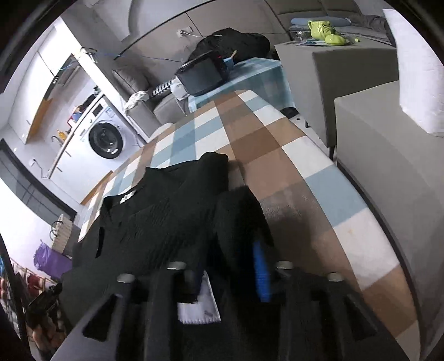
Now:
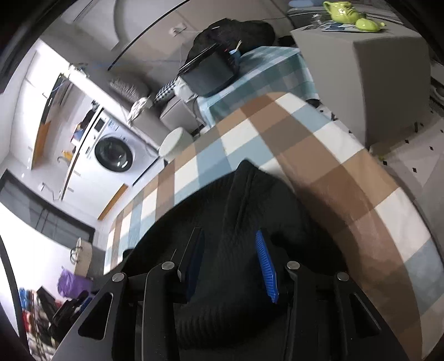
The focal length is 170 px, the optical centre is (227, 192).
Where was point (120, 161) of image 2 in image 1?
[111, 148]
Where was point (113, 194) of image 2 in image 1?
[99, 180]
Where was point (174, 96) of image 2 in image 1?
[169, 93]
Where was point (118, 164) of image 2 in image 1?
[108, 150]
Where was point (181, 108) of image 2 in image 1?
[174, 105]
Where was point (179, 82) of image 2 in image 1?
[176, 81]
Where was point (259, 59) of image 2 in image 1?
[248, 68]
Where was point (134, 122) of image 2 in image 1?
[130, 112]
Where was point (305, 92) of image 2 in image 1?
[285, 100]
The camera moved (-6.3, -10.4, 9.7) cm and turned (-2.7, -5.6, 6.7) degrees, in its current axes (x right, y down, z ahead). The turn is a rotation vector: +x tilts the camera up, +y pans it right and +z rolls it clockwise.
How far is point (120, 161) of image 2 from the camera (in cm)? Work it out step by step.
In image 1: (111, 148)
Lens distortion: too large to triangulate
Estimated depth ≈ 178.9 cm
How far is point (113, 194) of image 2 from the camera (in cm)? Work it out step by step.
In image 1: (99, 180)
Lens distortion: too large to triangulate
Estimated depth ≈ 222.0 cm
